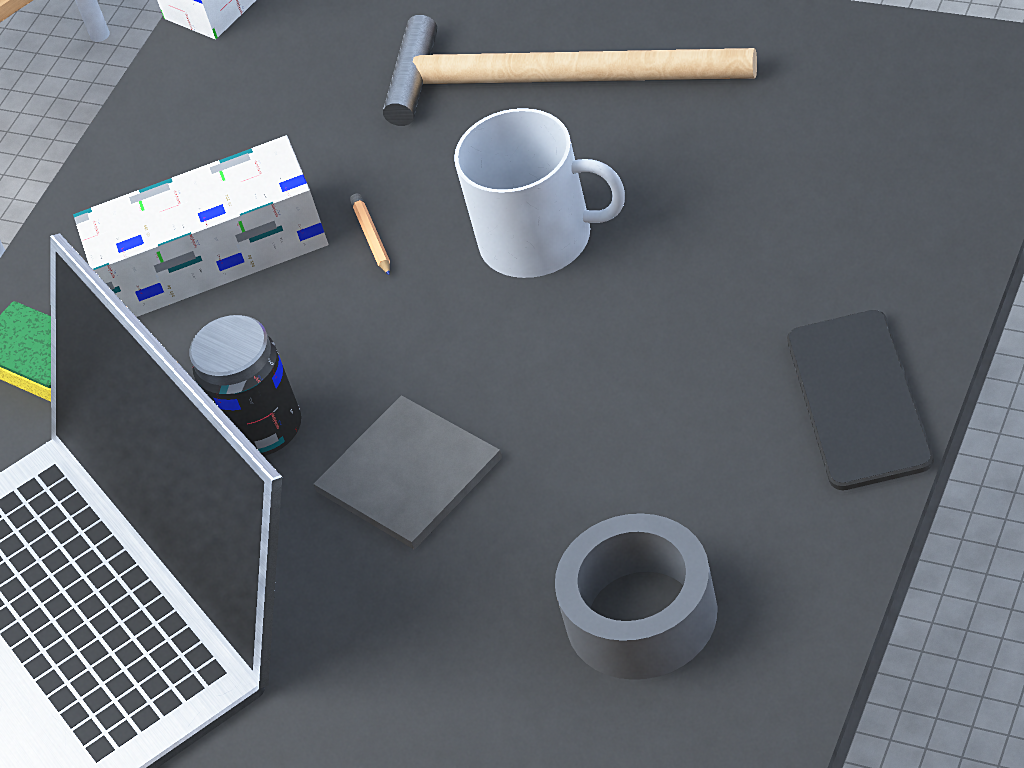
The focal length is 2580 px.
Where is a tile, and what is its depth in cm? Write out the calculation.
Pixel: (408, 471)
Opposite edges: (362, 518), (452, 424)
Size in pixels = √((452 − 362)² + (518 − 424)²) = 130 px
Physical size ≈ 10.3 cm
Distance = focal length × physical size / size in pixels = 2580 × 10.3 / 130 = 204.4 cm
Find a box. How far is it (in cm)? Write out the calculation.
Pixel: (203, 228)
Opposite edges: (180, 175), (220, 285)
Size in pixels = √((220 − 180)² + (285 − 175)²) = 117 px
Physical size ≈ 9.5 cm
Distance = focal length × physical size / size in pixels = 2580 × 9.5 / 117 = 209.5 cm
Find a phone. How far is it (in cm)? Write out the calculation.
Pixel: (859, 400)
Opposite edges: (809, 415), (908, 385)
Size in pixels = √((908 − 809)² + (415 − 385)²) = 103 px
Physical size ≈ 7.7 cm
Distance = focal length × physical size / size in pixels = 2580 × 7.7 / 103 = 192.9 cm
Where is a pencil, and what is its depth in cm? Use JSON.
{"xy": [370, 232], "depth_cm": 210.6}
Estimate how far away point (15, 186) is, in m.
3.439
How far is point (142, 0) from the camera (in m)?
3.644
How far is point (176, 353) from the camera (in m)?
2.071
